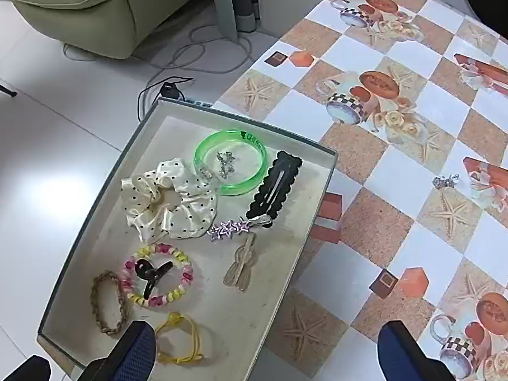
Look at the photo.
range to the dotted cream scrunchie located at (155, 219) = 13 in
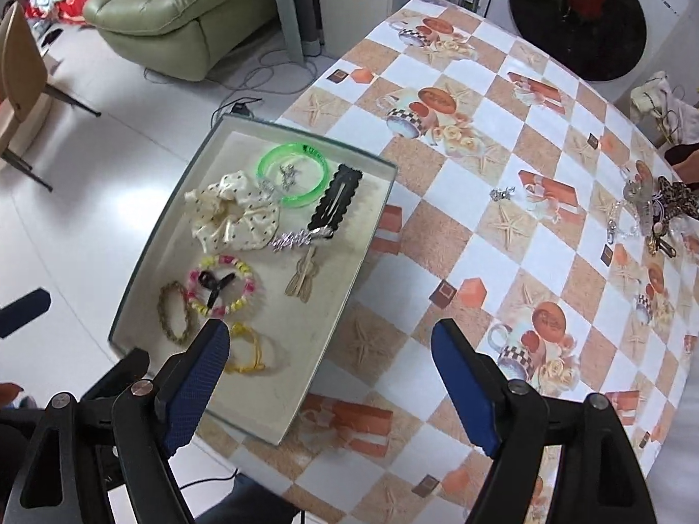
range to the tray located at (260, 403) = 11 in
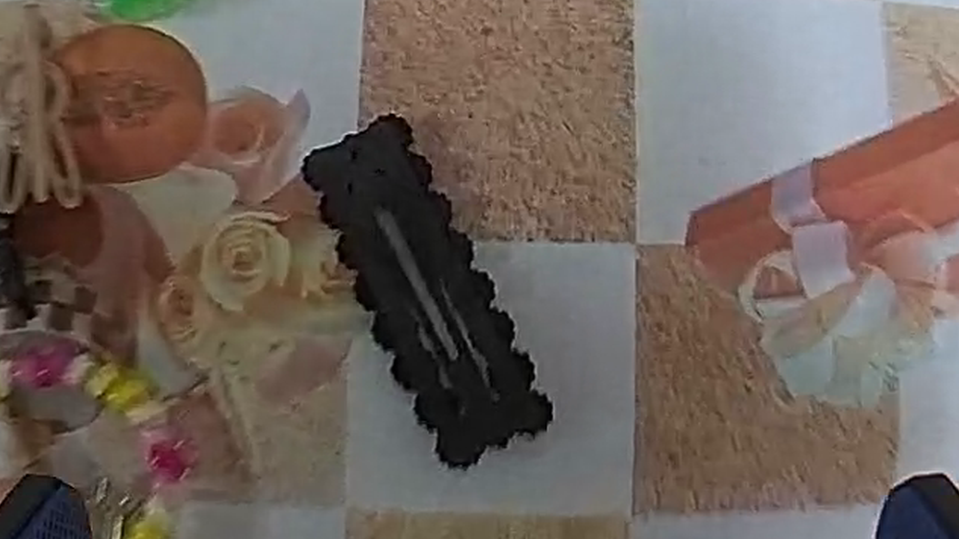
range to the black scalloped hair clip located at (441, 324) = 8 in
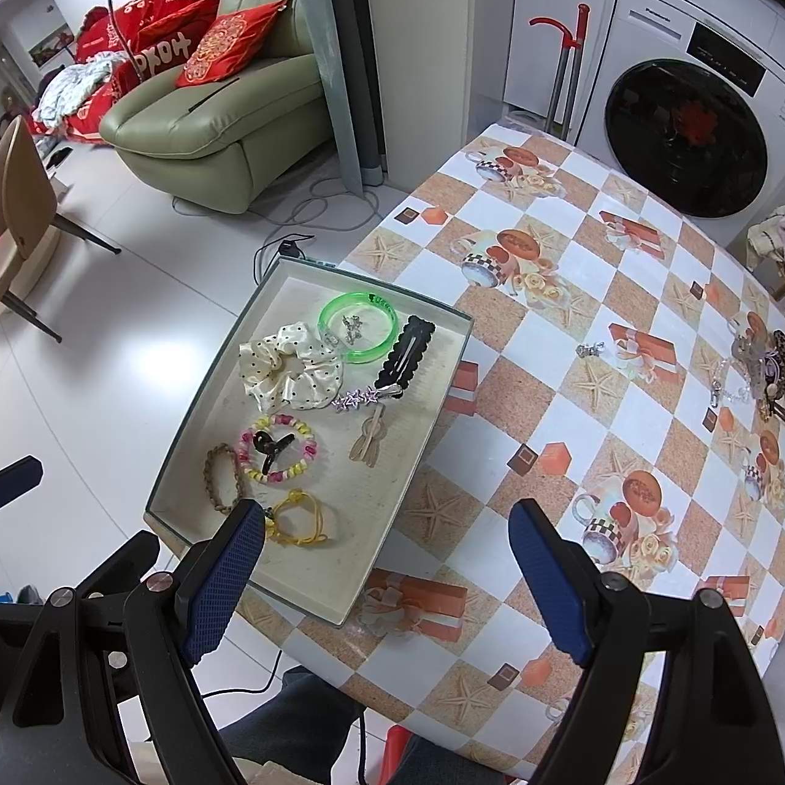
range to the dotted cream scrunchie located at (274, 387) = 13 in
